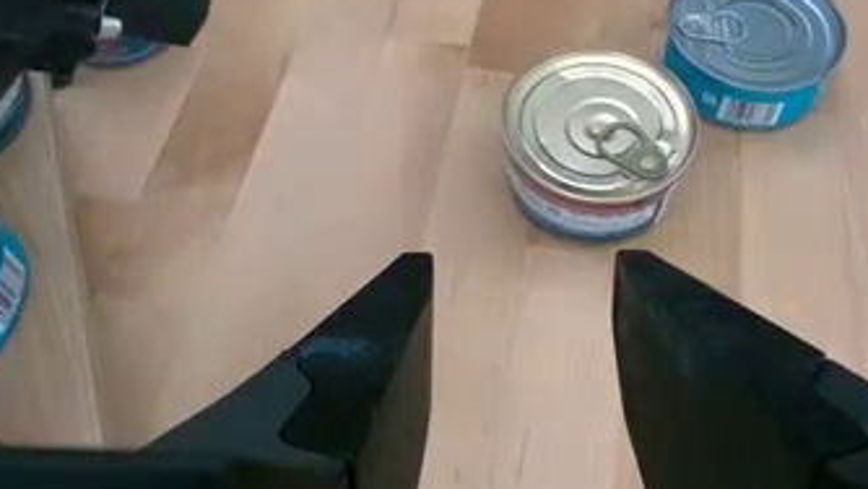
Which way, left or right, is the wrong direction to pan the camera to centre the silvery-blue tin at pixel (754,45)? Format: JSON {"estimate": "left"}
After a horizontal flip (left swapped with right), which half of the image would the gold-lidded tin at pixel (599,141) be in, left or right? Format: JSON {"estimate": "left"}
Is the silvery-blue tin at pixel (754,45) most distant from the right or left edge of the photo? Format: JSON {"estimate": "left"}
